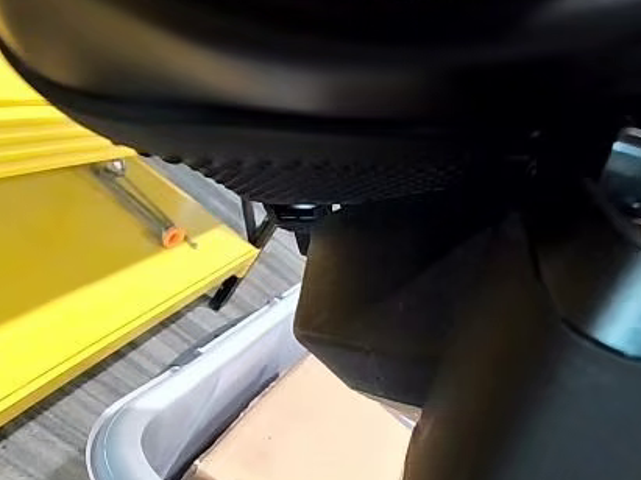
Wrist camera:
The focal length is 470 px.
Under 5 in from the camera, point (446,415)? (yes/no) yes
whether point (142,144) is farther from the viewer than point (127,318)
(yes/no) no
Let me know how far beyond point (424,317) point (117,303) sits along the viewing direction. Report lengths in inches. Approximately 23.9 in.
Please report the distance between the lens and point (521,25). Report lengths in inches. The depth is 1.9 in.
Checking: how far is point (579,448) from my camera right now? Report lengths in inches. About 1.9 in.
